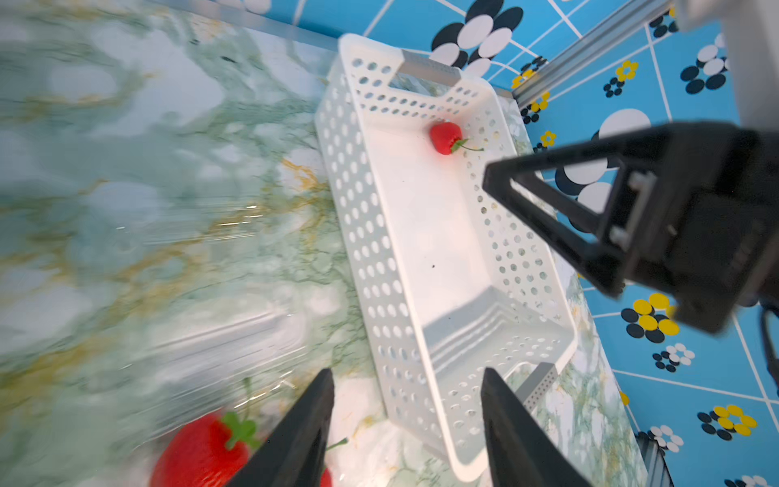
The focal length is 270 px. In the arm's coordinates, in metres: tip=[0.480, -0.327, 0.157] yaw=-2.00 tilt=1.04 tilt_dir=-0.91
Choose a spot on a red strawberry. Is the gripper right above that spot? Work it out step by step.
Red strawberry: pixel (207, 452)
Where the gripper would land: (286, 367)
Offset right in the image ≈ -0.040 m
Offset up in the image ≈ -0.035 m
Image right, in the arm's axes = (cos(yaw), sin(yaw)) = (cos(-2.00), sin(-2.00)) = (-0.416, -0.909)
Image up, in the arm's axes = (-sin(yaw), cos(yaw)) = (0.909, -0.416)
Move = offset right × image right + offset up × image up = -0.040 × (-0.416, -0.909) + (-0.035) × (0.909, -0.416) = (-0.015, 0.051) m
Target = tip + move = (0.480, -0.327) + (-0.015, 0.051) = (0.465, -0.276) m
Distance to move = √((-0.015)² + 0.051²) = 0.053 m
Lined up (within 0.02 m)? 0.053 ≥ 0.02, so no
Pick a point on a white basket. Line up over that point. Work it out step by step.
White basket: pixel (455, 274)
Where the gripper would land: (286, 367)
Offset right in the image ≈ 0.180 m
Offset up in the image ≈ 0.090 m
Image right, in the arm's axes = (cos(yaw), sin(yaw)) = (cos(-2.00), sin(-2.00)) = (-0.416, -0.909)
Image up, in the arm's axes = (-sin(yaw), cos(yaw)) = (0.909, -0.416)
Move = offset right × image right + offset up × image up = 0.180 × (-0.416, -0.909) + 0.090 × (0.909, -0.416) = (0.007, -0.201) m
Target = tip + move = (0.480, -0.327) + (0.007, -0.201) = (0.487, -0.528) m
Distance to move = √(0.007² + (-0.201)²) = 0.201 m
Lined up before moving (within 0.02 m)? 0.201 ≥ 0.02, so no
